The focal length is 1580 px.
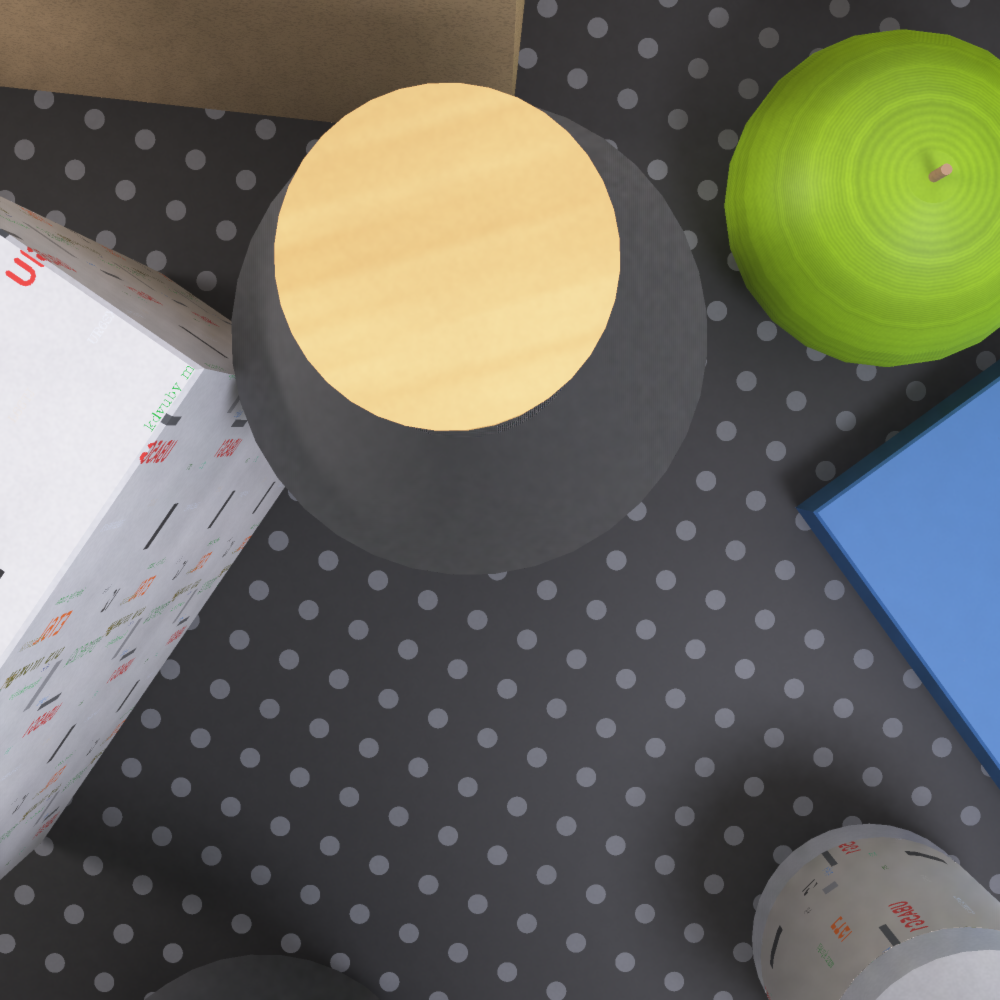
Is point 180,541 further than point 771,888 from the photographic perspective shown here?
No

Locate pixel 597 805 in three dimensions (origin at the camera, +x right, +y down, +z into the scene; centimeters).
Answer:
(2.7, 8.6, 44.3)

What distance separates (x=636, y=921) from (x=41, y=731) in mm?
202

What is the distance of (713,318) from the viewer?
43.7 cm

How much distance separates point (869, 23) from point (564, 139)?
328mm

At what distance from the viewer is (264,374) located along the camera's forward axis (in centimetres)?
23.6

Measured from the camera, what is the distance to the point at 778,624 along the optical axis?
0.441 meters

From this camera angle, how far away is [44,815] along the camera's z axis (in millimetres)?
405

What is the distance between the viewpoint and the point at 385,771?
44.2cm

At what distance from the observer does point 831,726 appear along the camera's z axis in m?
0.442

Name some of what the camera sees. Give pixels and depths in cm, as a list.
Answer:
- bottle (468,325): 13.7 cm

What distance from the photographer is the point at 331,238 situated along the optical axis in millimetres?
137

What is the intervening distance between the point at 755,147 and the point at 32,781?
0.730 feet

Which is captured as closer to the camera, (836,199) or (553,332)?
(553,332)

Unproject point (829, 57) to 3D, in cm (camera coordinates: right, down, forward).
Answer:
(7.9, -10.6, 37.9)

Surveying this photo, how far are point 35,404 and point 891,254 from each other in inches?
8.38

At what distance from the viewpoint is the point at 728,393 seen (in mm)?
438

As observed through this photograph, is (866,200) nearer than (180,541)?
No
